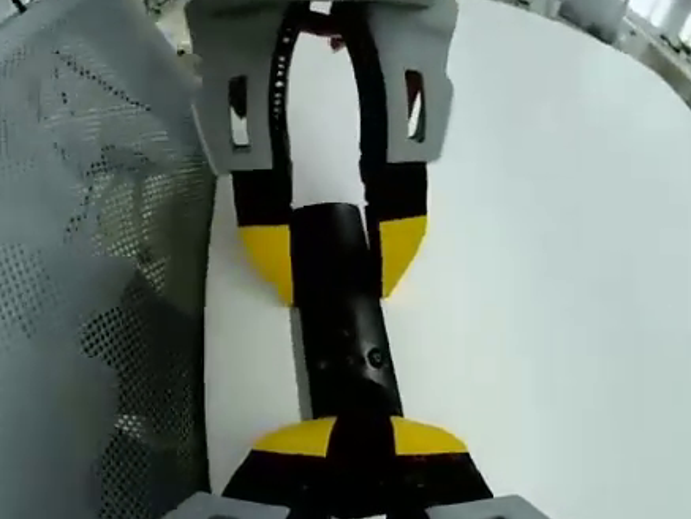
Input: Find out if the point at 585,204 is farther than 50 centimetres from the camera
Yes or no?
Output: no
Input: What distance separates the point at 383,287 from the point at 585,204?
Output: That's roughly 19.9 centimetres.
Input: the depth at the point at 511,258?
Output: The camera is 19.5 centimetres from the point at 511,258.
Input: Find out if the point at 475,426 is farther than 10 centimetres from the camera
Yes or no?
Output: yes
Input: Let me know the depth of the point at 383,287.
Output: Roughly 17.1 centimetres from the viewpoint.
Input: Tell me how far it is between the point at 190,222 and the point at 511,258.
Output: Around 20.6 centimetres, point to point.
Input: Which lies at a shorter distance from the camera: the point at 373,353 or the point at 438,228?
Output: The nearer one is the point at 373,353.
